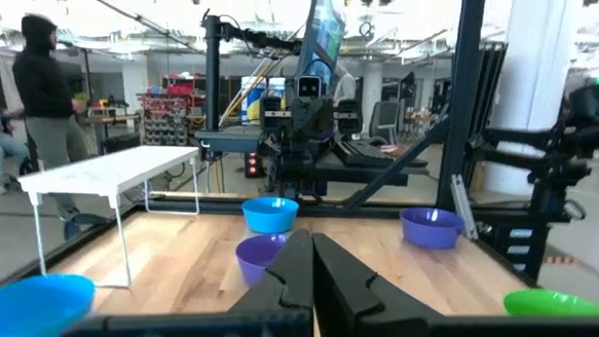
Input: If I push the sky-blue round plastic mini bowl near (8, 325) from its left side, will it move toward the centre or away from the centre of the photo?
Output: toward the centre
Input: To set a sponge in the same half of the image as the part of the green bowl near (540, 302), should the robot put it in the right or left half?
Output: right
